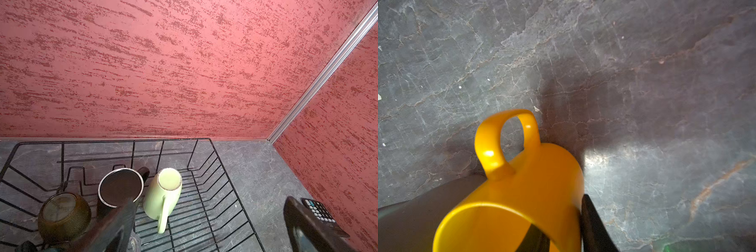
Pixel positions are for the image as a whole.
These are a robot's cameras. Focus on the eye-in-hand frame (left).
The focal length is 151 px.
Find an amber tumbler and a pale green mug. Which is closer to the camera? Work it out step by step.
Amber tumbler: pixel (63, 214), depth: about 24.9 cm
Pale green mug: pixel (163, 196), depth: about 32.5 cm
Comparison: 24.9 < 32.5
Closer: amber tumbler
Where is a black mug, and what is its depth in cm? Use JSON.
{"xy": [120, 188], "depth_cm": 29.8}
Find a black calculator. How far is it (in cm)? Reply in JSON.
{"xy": [321, 212], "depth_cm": 64.0}
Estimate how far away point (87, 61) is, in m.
0.36
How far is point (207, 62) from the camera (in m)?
0.48
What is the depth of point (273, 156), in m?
0.84
